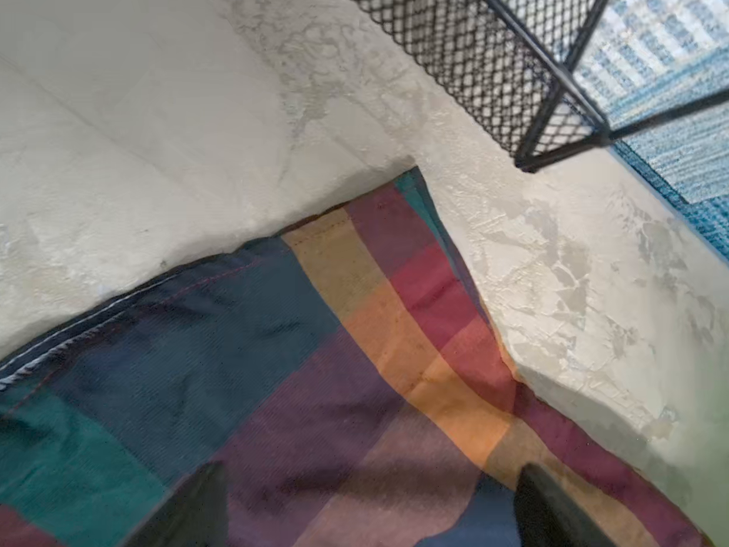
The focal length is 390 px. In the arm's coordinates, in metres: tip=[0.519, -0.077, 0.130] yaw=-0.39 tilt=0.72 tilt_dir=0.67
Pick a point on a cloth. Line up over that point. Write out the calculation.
Cloth: pixel (308, 361)
Where the gripper would land: (279, 405)
Offset right in the image ~ 0.014 m
Offset up in the image ~ 0.019 m
Image right, in the arm's axes = (cos(yaw), sin(yaw)) = (cos(-0.39), sin(-0.39)) = (0.925, -0.380)
Image up, in the arm's axes = (-sin(yaw), cos(yaw)) = (0.380, 0.925)
Move = offset right * image right + offset up * image up = 0.014 * (0.925, -0.380) + 0.019 * (0.380, 0.925) = (0.020, 0.012) m
Goal = tip + move = (0.519, -0.077) + (0.020, 0.012) = (0.539, -0.065) m
Length of the move = sqrt(0.020**2 + 0.012**2) = 0.023 m
Lined up to begin with (within 0.02 m)? 0.023 >= 0.02, so no
